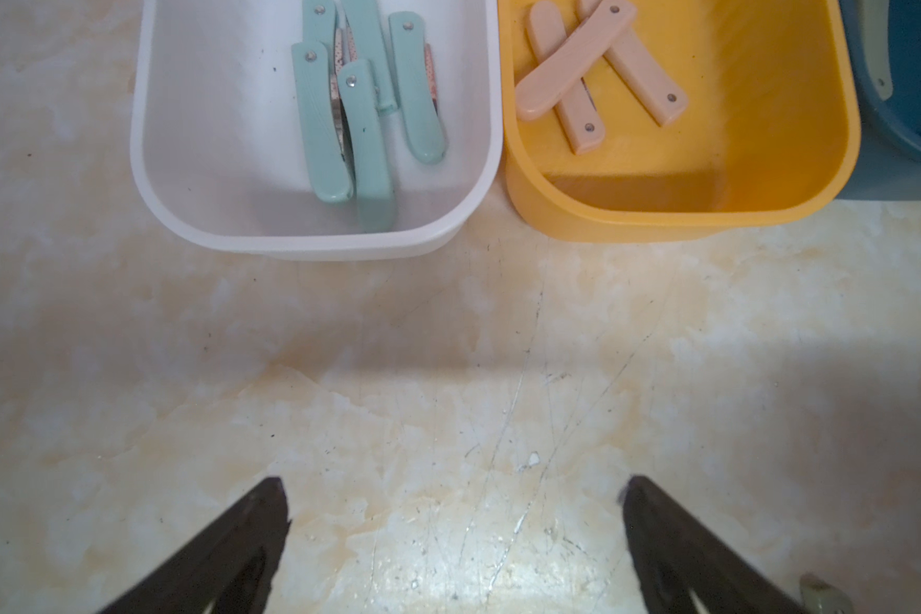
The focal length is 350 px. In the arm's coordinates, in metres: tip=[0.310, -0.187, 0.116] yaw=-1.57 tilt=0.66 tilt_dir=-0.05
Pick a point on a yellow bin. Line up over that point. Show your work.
Yellow bin: at (752, 159)
Where the gripper would land: (442, 429)
Gap right in the image ≈ 0.180 m
Gap up in the image ≈ 0.143 m
Image right, in the arm's axes = (cos(yaw), sin(yaw)) = (cos(-1.57), sin(-1.57)) = (0.001, -1.000)
Image up, in the arm's axes = (-sin(yaw), cos(yaw)) = (1.000, 0.001)
Move = gap right × image right + gap up × image up = 0.180 × (0.001, -1.000) + 0.143 × (1.000, 0.001) = (0.143, -0.180) m
Goal = tip + move = (0.310, -0.187) + (0.143, -0.180) = (0.453, -0.367) m
Distance to move = √(0.143² + (-0.180)²) = 0.230 m
Lined up already (within 0.02 m)? 0.230 ≥ 0.02, so no
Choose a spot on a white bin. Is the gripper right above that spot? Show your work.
White bin: at (215, 131)
Where the gripper would land: (442, 429)
Gap right in the image ≈ -0.127 m
Gap up in the image ≈ 0.154 m
Image right, in the arm's axes = (cos(yaw), sin(yaw)) = (cos(-1.57), sin(-1.57)) = (0.001, -1.000)
Image up, in the arm's axes = (-sin(yaw), cos(yaw)) = (1.000, 0.001)
Move = gap right × image right + gap up × image up = -0.127 × (0.001, -1.000) + 0.154 × (1.000, 0.001) = (0.154, 0.127) m
Goal = tip + move = (0.310, -0.187) + (0.154, 0.127) = (0.464, -0.060) m
Distance to move = √(0.154² + 0.127²) = 0.200 m
Lined up (within 0.02 m)? 0.200 ≥ 0.02, so no
